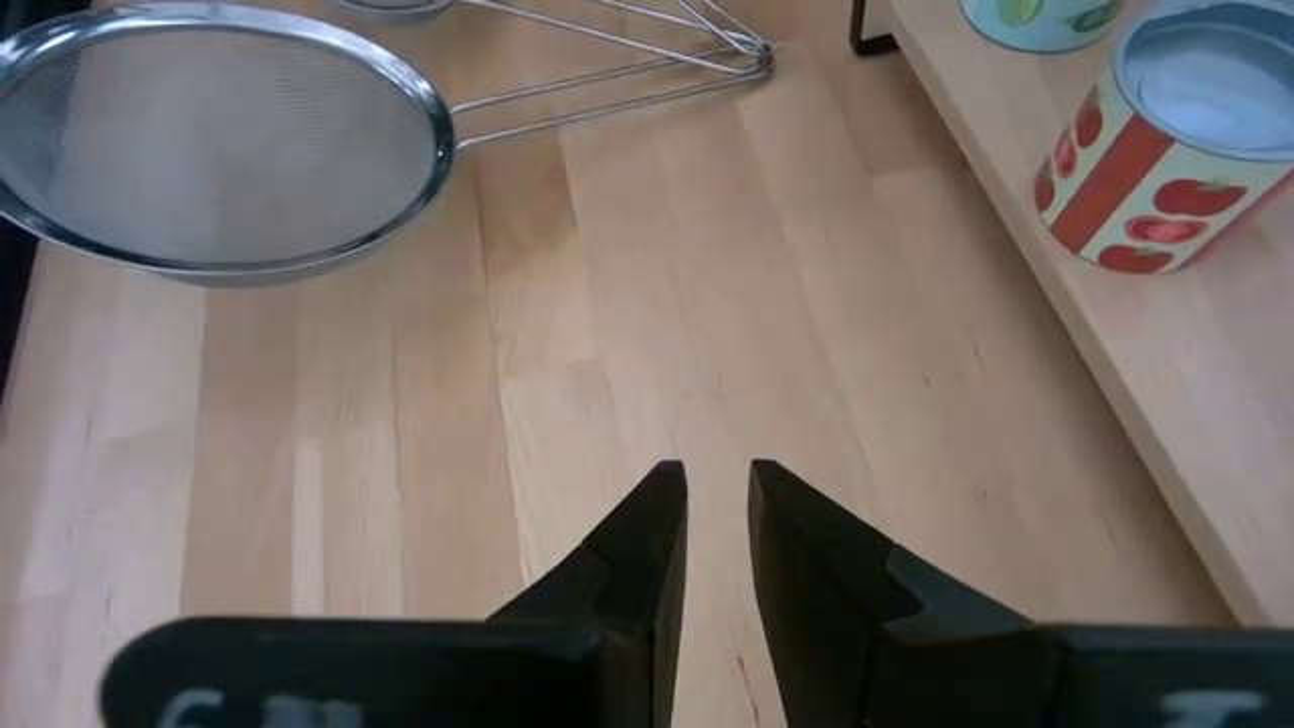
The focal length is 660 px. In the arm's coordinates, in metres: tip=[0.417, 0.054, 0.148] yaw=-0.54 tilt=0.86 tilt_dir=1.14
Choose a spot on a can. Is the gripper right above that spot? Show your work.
Can: pixel (1169, 160)
Where the gripper would land: (736, 616)
Gap right in the image ~ 0.133 m
Gap up in the image ~ 0.105 m
Image right, in the arm's axes = (cos(yaw), sin(yaw)) = (cos(-0.54), sin(-0.54)) = (0.858, -0.514)
Image up, in the arm's axes = (-sin(yaw), cos(yaw)) = (0.514, 0.858)
Move = gap right * image right + gap up * image up = 0.133 * (0.858, -0.514) + 0.105 * (0.514, 0.858) = (0.168, 0.022) m
Goal = tip + move = (0.417, 0.054) + (0.168, 0.022) = (0.585, 0.076) m
Distance to move = sqrt(0.168**2 + 0.022**2) = 0.169 m
Lined up (within 0.02 m)? 0.169 >= 0.02, so no
